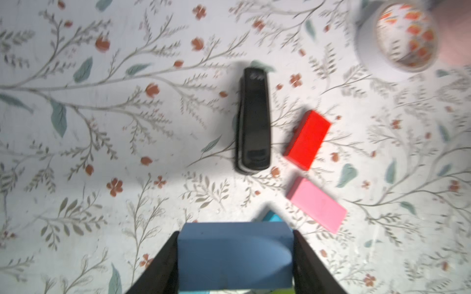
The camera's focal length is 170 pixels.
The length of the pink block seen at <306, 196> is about 6 centimetres.
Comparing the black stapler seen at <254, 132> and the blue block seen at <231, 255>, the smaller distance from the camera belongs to the blue block.
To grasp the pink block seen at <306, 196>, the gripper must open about 3 centimetres.
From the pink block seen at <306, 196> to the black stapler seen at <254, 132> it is 9 centimetres.
